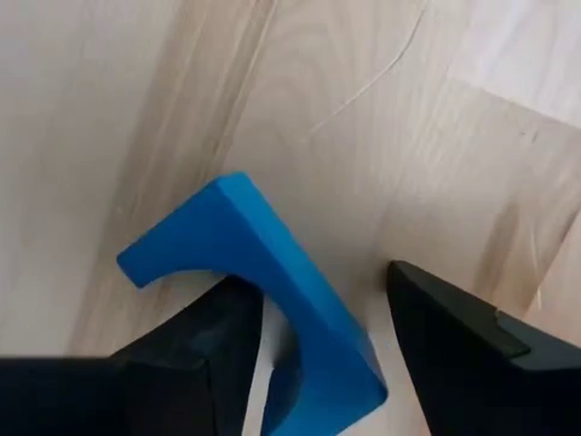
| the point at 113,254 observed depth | 11.2 centimetres |
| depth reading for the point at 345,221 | 10.7 centimetres |
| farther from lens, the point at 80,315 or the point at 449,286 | The point at 80,315 |
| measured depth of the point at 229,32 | 10.1 centimetres |
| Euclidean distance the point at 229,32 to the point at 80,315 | 9.0 centimetres |
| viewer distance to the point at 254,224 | 9.1 centimetres |
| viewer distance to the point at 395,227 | 10.6 centimetres |
